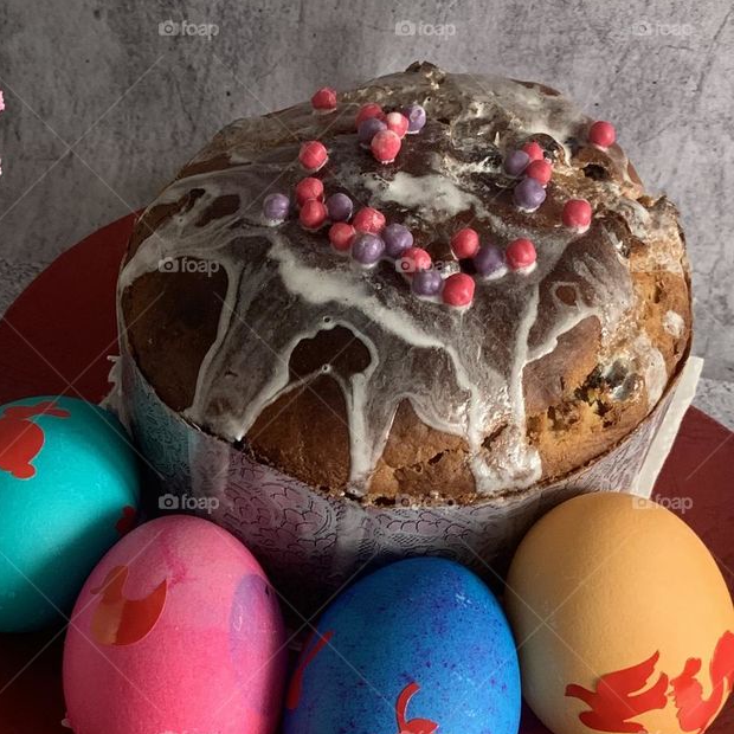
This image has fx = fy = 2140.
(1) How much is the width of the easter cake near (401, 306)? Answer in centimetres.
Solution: 12.4
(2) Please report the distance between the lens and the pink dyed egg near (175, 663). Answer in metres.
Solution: 0.454
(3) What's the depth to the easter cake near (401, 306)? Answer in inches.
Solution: 17.9
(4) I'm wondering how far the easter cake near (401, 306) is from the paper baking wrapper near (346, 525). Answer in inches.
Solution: 2.0
